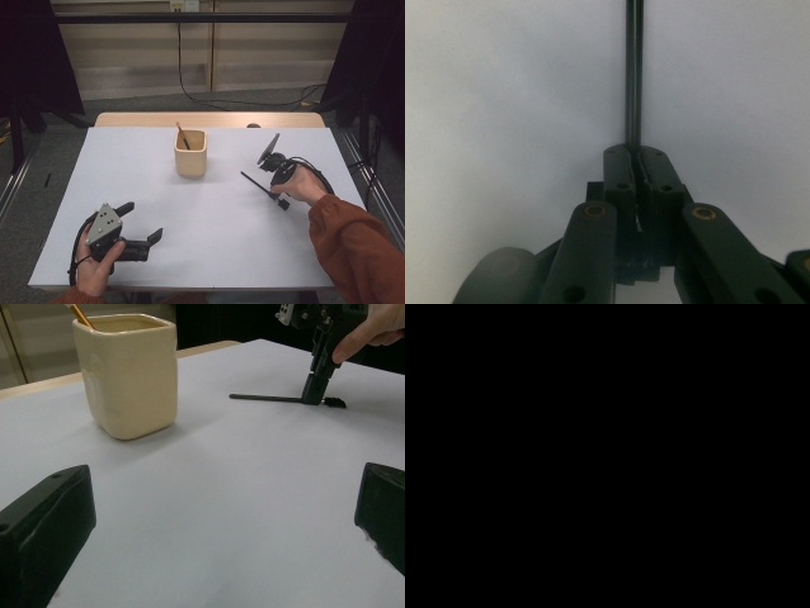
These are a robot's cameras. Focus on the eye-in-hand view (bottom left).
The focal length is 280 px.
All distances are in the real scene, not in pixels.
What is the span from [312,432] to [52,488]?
12.10 inches

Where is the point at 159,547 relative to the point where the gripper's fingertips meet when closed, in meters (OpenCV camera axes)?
(-0.038, 0.057, 0.078)

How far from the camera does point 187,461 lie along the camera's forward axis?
272mm

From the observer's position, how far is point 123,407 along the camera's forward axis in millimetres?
264

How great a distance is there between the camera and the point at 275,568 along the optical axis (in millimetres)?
183

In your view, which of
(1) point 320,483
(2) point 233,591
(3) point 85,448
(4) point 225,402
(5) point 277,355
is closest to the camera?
(2) point 233,591

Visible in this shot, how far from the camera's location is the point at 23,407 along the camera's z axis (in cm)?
34.9

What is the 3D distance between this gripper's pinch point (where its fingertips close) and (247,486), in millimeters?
137

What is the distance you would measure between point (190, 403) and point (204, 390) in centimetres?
4.8

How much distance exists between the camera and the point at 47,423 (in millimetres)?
318

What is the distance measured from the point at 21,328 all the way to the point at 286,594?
1486mm

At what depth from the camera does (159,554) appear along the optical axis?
188 mm

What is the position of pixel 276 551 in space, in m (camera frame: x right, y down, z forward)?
(0.052, 0.067, 0.193)

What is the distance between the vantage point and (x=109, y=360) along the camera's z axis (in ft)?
0.770

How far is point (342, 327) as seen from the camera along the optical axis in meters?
0.310

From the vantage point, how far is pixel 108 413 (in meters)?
0.271

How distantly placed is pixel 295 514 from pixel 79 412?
0.280 meters

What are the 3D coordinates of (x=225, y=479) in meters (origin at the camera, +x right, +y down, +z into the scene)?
(0.021, 0.021, 0.252)

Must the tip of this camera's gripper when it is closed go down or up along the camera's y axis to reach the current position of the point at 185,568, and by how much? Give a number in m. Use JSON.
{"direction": "down", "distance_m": 0.066}

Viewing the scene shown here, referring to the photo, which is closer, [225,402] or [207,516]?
[207,516]

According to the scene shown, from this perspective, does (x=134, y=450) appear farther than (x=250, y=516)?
Yes

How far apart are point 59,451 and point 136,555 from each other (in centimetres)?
15.3

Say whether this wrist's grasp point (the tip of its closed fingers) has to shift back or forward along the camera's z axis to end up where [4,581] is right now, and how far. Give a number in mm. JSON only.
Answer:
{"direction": "back", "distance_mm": 59}

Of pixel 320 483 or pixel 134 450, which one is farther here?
pixel 134 450

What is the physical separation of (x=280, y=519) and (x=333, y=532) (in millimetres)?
40

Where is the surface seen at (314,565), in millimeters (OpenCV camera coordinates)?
(75, 74, 185)

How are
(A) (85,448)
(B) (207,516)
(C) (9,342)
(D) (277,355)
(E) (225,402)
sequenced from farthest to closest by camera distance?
(C) (9,342) > (D) (277,355) > (E) (225,402) > (A) (85,448) > (B) (207,516)
